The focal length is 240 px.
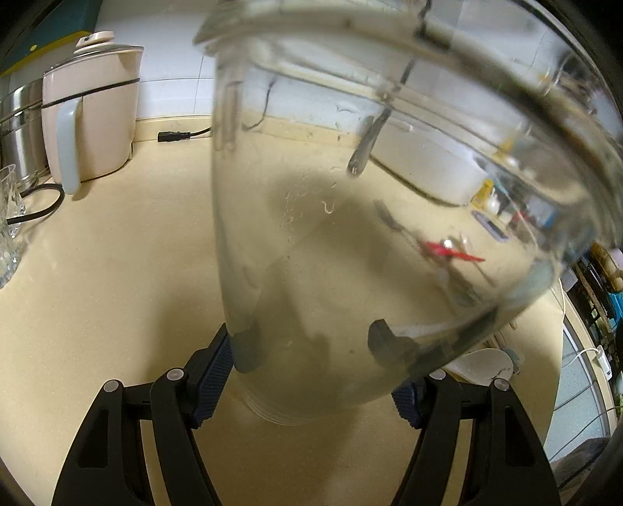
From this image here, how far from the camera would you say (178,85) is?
304 millimetres

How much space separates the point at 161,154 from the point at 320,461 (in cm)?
43.3

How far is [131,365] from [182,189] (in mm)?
214

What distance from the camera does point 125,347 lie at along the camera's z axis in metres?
0.115

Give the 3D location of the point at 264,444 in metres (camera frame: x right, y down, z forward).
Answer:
(-0.023, 0.100, 0.103)

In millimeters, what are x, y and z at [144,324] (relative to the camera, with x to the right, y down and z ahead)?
(-109, 42, 131)

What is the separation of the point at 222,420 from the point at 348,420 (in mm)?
75

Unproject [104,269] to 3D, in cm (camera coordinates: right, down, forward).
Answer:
(-16.7, 0.6, 14.7)

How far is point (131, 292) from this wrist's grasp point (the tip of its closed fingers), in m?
0.132

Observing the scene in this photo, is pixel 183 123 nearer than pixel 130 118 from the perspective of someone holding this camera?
No

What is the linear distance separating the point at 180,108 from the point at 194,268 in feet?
1.222

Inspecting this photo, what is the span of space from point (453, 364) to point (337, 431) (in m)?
0.117

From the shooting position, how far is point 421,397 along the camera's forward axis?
0.215 feet

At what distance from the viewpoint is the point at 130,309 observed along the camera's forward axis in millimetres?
135

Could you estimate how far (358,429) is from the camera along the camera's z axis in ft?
0.392

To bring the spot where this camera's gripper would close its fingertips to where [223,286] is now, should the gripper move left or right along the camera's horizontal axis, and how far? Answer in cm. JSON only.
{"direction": "left", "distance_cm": 6.5}

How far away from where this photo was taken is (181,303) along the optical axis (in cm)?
15.3

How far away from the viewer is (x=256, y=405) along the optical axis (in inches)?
4.67

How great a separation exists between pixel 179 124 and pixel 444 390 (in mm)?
513

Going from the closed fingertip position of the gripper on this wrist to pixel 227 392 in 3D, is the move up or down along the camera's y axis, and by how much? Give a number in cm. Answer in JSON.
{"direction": "down", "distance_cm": 4.1}

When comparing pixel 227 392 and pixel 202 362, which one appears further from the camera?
pixel 227 392

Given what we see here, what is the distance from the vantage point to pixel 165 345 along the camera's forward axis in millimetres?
127

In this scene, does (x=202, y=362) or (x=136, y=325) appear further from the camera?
(x=136, y=325)

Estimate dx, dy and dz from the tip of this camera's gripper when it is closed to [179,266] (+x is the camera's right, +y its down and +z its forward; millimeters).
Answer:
(-102, -32, 44)

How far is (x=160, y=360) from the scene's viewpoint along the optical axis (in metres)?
0.120

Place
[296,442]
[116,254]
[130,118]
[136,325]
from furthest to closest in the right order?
[130,118] → [116,254] → [136,325] → [296,442]

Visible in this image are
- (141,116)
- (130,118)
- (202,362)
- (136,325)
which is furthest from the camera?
(141,116)
